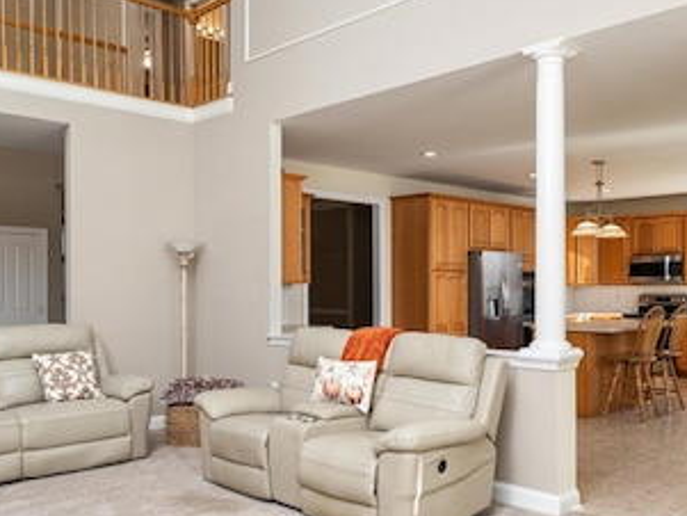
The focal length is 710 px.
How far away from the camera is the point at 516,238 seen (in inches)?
366

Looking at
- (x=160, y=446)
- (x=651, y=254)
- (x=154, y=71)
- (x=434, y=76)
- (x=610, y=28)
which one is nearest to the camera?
(x=610, y=28)

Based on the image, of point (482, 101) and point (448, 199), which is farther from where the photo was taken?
point (448, 199)

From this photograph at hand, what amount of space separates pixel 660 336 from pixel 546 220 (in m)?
3.69

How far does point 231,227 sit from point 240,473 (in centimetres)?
260

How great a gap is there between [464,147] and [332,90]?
2045 mm

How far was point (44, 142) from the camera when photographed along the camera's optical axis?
681cm

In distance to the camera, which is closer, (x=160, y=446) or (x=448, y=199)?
(x=160, y=446)

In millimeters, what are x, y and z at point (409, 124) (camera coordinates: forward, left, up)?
(5888, -545, 1088)

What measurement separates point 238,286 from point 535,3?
3347 millimetres

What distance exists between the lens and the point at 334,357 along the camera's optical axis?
4712 mm

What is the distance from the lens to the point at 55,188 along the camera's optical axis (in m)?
9.57

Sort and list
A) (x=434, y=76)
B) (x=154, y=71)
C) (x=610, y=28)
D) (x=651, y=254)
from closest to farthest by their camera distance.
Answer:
(x=610, y=28) < (x=434, y=76) < (x=154, y=71) < (x=651, y=254)

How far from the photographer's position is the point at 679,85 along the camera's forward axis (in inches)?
188

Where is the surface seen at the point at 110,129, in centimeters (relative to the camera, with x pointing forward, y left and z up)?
(633, 207, 113)

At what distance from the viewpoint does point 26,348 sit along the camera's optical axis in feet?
17.4

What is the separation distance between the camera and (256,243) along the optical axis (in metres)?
5.99

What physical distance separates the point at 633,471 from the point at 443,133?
3138 mm

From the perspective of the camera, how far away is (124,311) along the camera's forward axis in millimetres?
6301

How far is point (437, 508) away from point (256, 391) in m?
1.76

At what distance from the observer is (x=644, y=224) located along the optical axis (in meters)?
10.5

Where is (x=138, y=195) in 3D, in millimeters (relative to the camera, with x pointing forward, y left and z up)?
(6422, 1859, 556)

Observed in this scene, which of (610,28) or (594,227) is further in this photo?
(594,227)
